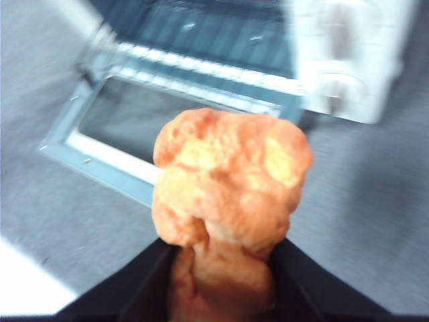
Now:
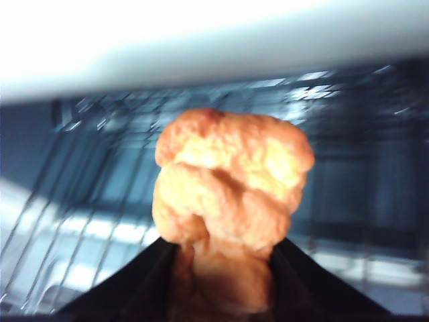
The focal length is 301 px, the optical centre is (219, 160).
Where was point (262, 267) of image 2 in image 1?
moved
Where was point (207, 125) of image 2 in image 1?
moved
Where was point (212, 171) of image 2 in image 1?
moved
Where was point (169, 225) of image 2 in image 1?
moved
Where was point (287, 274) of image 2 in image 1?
on the gripper
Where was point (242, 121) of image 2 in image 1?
moved
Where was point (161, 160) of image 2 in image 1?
moved
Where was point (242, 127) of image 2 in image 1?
moved
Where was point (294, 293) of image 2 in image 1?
on the gripper
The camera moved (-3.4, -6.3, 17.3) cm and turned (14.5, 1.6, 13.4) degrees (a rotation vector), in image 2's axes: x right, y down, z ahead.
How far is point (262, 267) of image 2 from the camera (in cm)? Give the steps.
Same point in image 1: it moved, so can't triangulate
Depth by eye: about 8.6 cm
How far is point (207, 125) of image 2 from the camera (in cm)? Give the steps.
Same point in image 1: it moved, so can't triangulate
Depth by eye: about 9.1 cm
